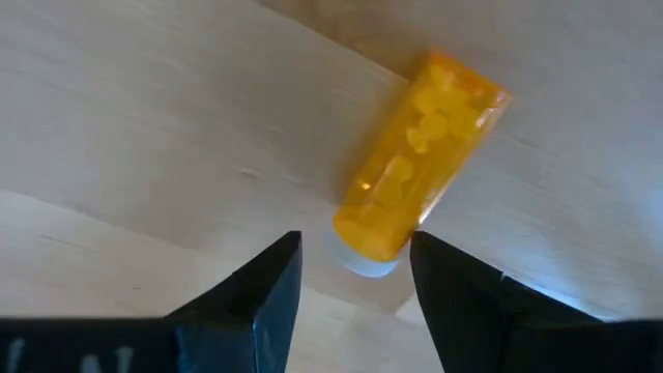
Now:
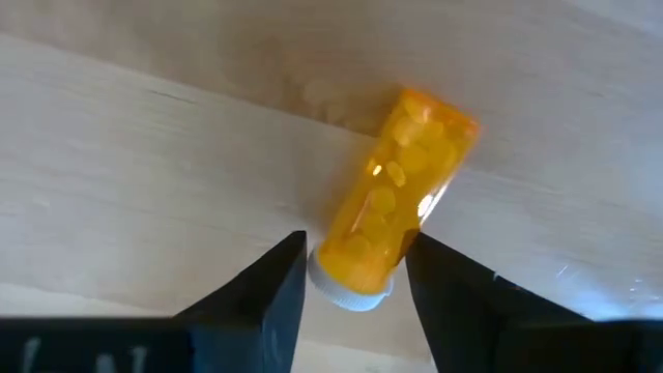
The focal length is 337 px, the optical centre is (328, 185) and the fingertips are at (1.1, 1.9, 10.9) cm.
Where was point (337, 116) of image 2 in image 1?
[350, 35]
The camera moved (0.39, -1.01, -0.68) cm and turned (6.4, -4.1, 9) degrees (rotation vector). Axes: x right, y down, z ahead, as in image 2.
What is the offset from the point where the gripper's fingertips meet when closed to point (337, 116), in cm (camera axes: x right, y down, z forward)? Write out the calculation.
In image 1: (350, 35)
Lens distortion: small
Corrected for the turn = (350, 35) rotated by (-6.4, 4.1, -9) degrees = (353, 74)
Parallax in y = 74 - 116 = -42 px
Pixels from centre = 74 - 185 = -111 px
Depth = (focal length * move down - pixels from centre * move ahead) / parallax = (337 * (-1.01) - (-111) * (-0.68)) / (-42) = (-340.37 - 75.48) / (-42) = -415.85 / (-42) = 9.9 cm
Right of the camera = (x - centre x) * depth / focal length = (337 - 328) * 9.9 / 337 = 0.3 cm
Down from the camera = (y - centre y) * depth / focal length = (116 - 185) * 9.9 / 337 = -2.0 cm
From the fingertips = (right, down, depth) - fingertips = (0.3, -2.0, 9.9) - (1.1, 1.9, 10.9) = (-0.8, -3.9, -1.0) cm
Between the fingers? no
